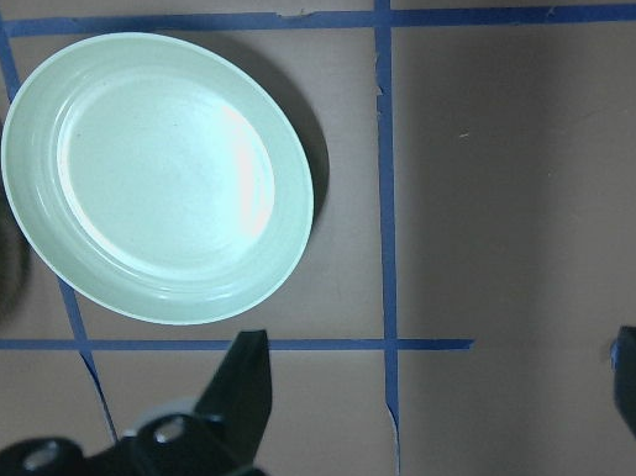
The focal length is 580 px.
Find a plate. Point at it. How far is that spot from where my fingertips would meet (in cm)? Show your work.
Where the fingertips would meet: pixel (441, 343), depth ≈ 15.9 cm
Plate: pixel (158, 174), depth ≈ 38.1 cm
Ahead = object depth - fingertip depth = 38.1 - 15.9 = 22.2 cm
Right of the fingertips ≈ -17.1 cm
Down from the fingertips ≈ -5.8 cm
Distance = sqrt(ahead^2 + right^2 + down^2) = sqrt(22.2^2 + (-17.1)^2 + (-5.8)^2) = 28.6 cm
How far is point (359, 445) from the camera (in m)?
0.475
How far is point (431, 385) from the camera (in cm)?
44.9
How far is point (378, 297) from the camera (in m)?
0.419
